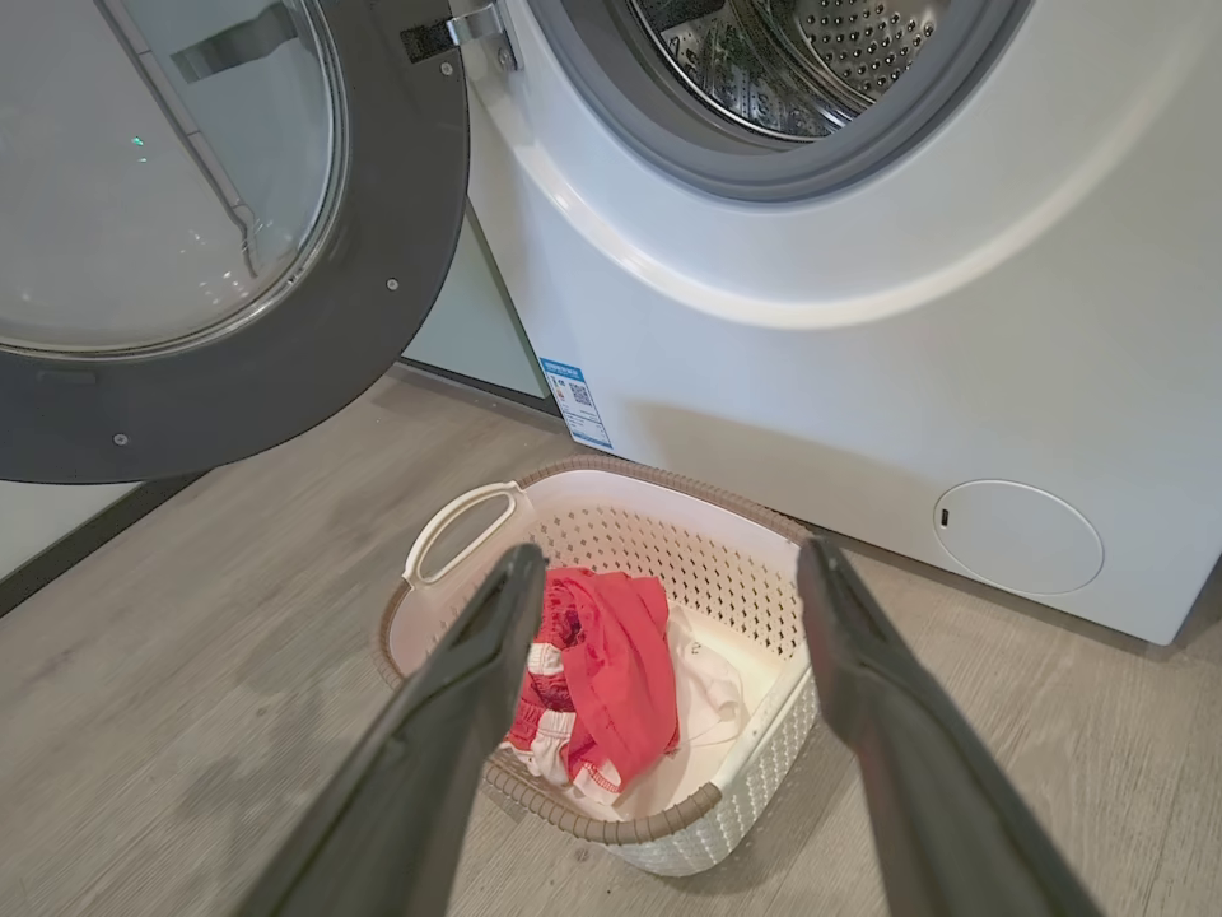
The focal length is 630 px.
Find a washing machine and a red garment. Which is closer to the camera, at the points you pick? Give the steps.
Washing machine: at (934, 246), depth ≈ 34.8 cm
Red garment: at (595, 721), depth ≈ 39.2 cm
Compare the depths: 34.8 < 39.2
Answer: washing machine
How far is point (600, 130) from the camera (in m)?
0.437
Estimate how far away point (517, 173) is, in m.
0.496
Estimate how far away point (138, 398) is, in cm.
38.0
